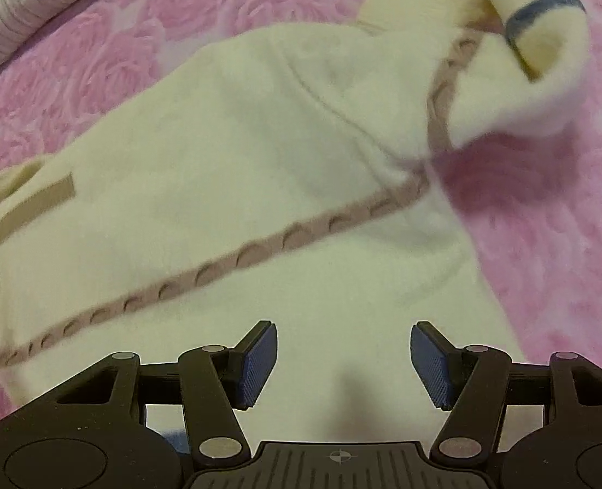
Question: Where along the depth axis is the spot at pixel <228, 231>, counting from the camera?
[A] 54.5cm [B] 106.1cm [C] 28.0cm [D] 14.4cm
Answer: [C]

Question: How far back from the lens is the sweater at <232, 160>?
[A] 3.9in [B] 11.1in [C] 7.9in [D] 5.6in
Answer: [B]

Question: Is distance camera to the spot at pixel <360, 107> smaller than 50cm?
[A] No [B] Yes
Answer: [B]

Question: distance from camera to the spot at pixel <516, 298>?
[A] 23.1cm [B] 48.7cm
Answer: [A]

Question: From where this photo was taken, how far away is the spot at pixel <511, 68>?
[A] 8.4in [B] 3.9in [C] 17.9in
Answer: [A]

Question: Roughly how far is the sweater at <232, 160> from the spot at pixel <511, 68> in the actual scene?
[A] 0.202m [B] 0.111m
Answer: [A]

